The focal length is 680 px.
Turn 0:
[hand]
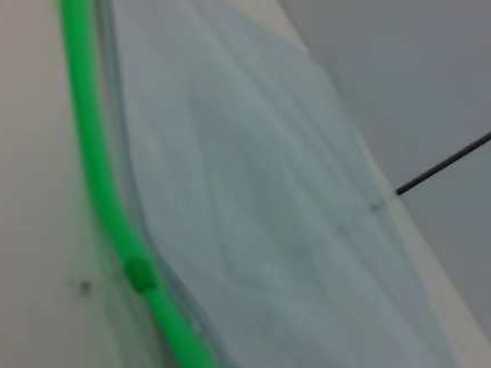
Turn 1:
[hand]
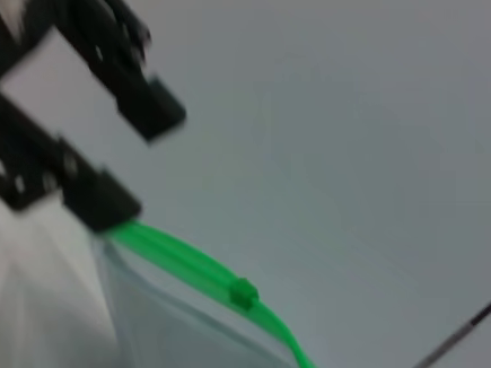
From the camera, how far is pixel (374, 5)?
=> 44.2 cm
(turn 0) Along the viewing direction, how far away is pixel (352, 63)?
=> 49.8 cm
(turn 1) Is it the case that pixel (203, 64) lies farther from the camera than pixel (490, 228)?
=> yes
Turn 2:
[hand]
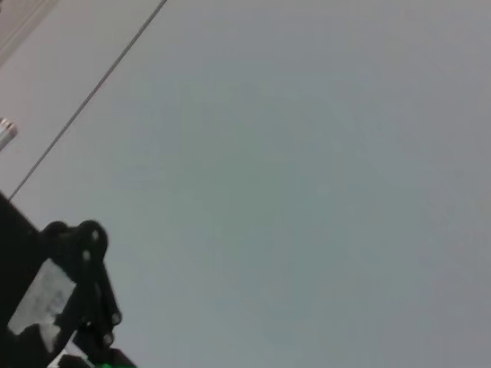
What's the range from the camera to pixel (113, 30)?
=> 55.9 cm
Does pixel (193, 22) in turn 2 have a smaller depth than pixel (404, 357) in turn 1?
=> no
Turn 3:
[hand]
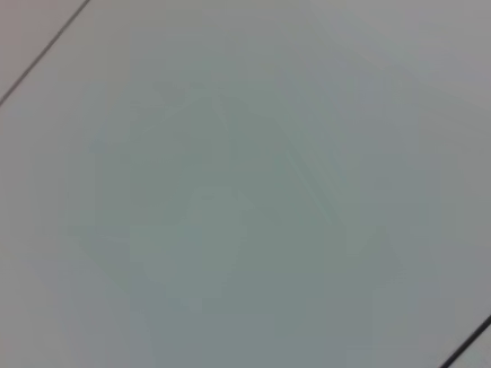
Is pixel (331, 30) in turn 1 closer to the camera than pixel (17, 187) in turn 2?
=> yes
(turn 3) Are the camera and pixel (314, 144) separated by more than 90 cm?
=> no
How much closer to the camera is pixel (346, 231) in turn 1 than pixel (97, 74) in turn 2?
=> 10.5 cm
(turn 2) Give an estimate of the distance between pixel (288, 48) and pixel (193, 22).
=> 8.3 cm
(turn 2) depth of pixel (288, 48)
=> 50.8 cm
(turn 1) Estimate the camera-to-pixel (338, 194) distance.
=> 45.6 cm
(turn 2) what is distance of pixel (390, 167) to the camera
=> 47.0 cm
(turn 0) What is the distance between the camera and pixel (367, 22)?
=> 48.8 cm
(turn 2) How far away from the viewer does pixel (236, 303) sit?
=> 50.1 cm
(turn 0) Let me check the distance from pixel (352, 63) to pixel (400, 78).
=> 3.6 cm
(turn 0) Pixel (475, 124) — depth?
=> 45.9 cm
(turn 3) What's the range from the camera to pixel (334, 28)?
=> 48.8 cm
